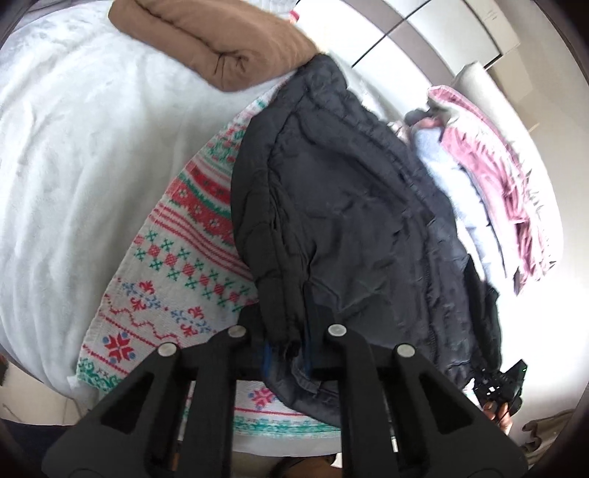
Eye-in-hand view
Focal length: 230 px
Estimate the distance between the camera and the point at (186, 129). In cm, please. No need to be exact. 16 cm
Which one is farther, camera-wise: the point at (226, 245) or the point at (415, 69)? the point at (415, 69)
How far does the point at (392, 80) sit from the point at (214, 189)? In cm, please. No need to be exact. 226 cm
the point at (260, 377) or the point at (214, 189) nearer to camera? the point at (260, 377)
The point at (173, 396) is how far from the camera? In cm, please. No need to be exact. 5 cm
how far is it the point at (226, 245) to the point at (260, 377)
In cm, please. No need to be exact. 9 cm
